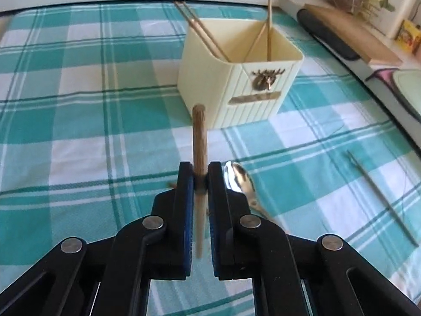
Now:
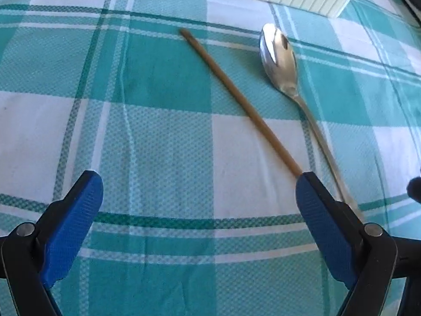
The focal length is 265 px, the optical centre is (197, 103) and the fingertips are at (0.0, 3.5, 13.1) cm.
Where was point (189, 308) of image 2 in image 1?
out of view
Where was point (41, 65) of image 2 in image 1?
[87, 235]
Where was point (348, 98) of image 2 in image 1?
[294, 188]
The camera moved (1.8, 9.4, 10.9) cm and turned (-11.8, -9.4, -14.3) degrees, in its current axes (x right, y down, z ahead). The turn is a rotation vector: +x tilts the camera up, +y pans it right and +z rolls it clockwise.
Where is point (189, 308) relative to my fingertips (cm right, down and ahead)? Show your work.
In image 1: out of view, so can't triangulate
Depth ≈ 11.8 cm
Right of the camera ≈ -0.5 cm
Down from the camera ≈ 11.8 cm
From the fingertips = (right, down, depth) − fingertips = (-0.5, 11.8, 11.8) − (0.0, 3.5, 13.1) = (-0.5, 8.3, -1.3) cm
Between the fingers? no
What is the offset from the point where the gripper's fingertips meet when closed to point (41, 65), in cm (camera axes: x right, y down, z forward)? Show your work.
In image 1: (87, 235)
Lens distortion: too large to triangulate
Depth ≈ 18.0 cm
Right of the camera ≈ -12.2 cm
Down from the camera ≈ -2.9 cm
From the fingertips = (right, down, depth) − fingertips = (-12.2, -2.9, 18.0) − (0.0, 3.5, 13.1) = (-12.2, -6.4, 4.9) cm
Between the fingers? no
